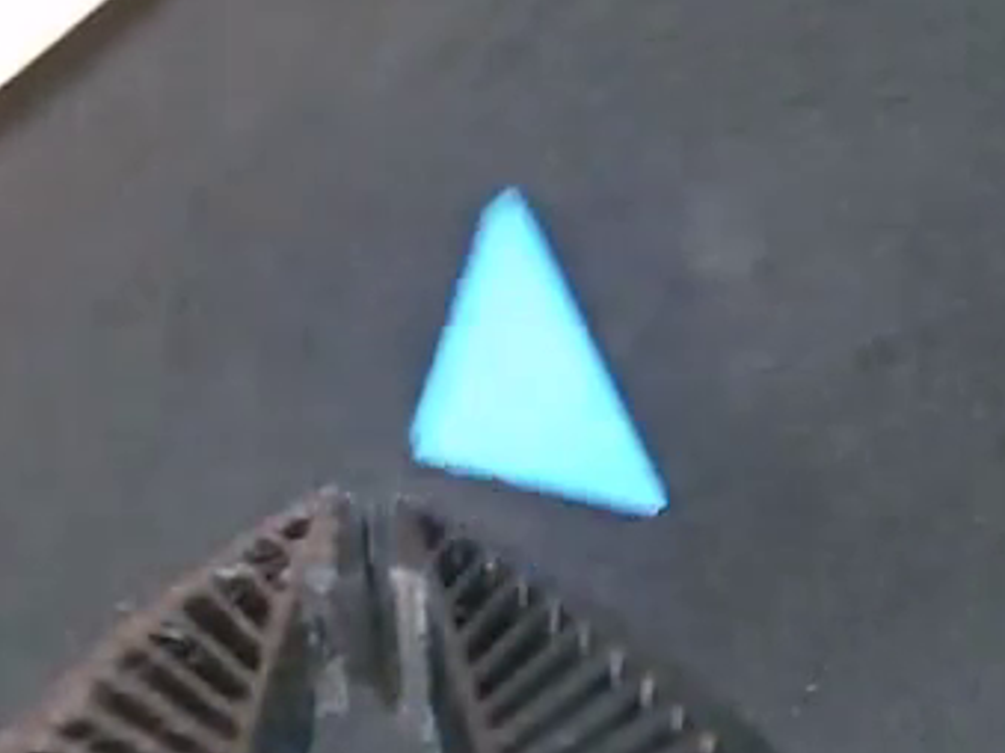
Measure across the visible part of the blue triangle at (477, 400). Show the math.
True size ≈ 2.7 cm
Opposite edges: (412, 432), (594, 345)
Size in the image = √((594 − 412)² + (432 − 345)²) = 202 px
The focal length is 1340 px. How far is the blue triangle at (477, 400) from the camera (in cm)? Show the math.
Distance = focal length × true size / size in the image = 1340 × 2.7 / 202 = 17.9 cm
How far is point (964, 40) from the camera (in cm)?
16.9
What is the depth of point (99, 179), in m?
0.160
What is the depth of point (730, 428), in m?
0.183
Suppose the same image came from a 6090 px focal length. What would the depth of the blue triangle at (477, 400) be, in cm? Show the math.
Distance = focal length × true size / size in the image = 6090 × 2.7 / 202 = 81.4 cm
